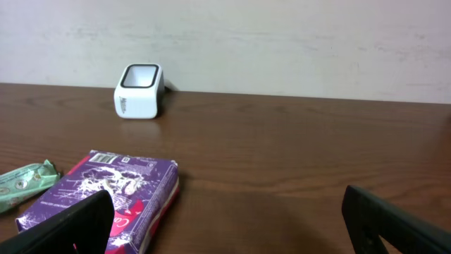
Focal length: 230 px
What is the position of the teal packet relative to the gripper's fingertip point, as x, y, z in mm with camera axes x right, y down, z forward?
(-252, 37, 192)

